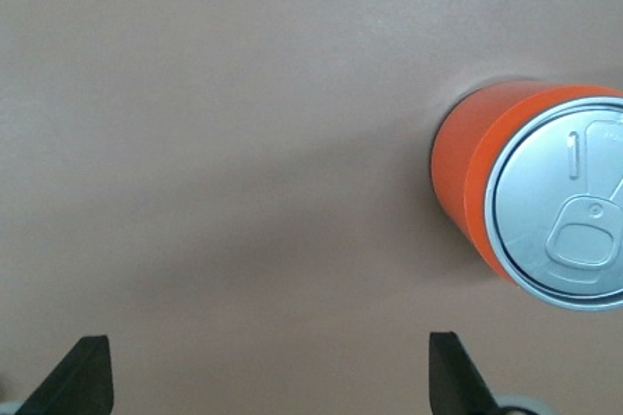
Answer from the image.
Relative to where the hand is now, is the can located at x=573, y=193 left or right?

right

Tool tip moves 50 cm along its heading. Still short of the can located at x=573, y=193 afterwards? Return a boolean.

false

